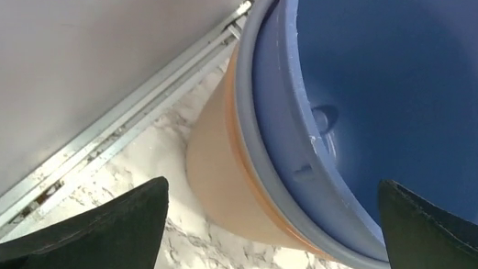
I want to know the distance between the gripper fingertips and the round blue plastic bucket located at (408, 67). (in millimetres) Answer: roughly 257 millimetres
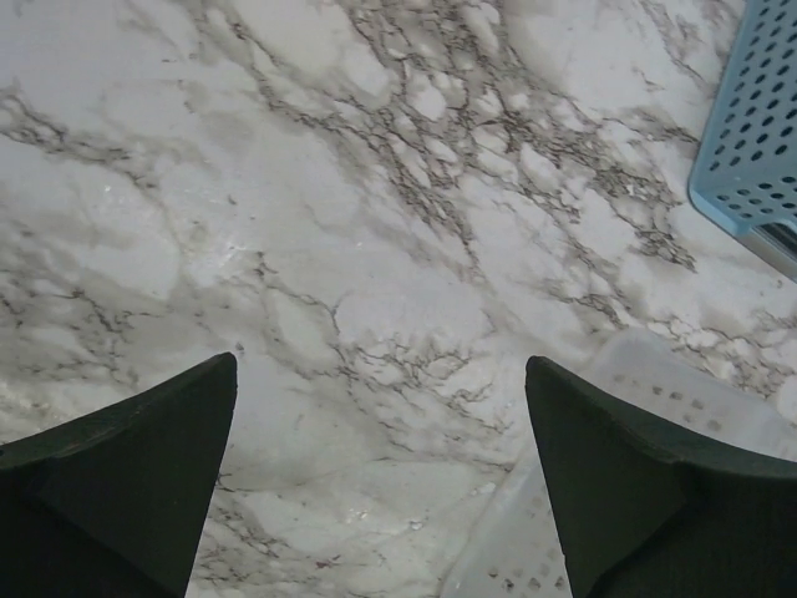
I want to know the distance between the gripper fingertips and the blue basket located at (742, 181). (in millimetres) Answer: roughly 350 millimetres
